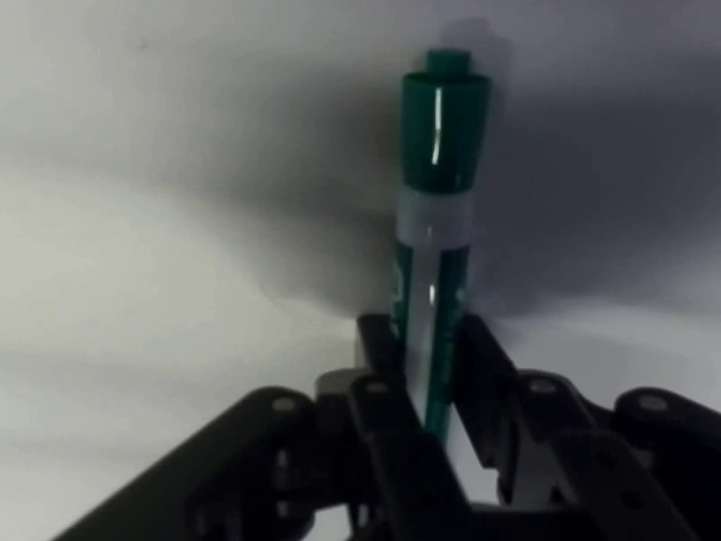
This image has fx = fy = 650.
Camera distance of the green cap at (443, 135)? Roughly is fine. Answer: Depth: 5 inches.
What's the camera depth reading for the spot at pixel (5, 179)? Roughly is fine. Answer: Depth: 6 inches.
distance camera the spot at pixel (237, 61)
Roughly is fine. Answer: Its depth is about 6 inches.
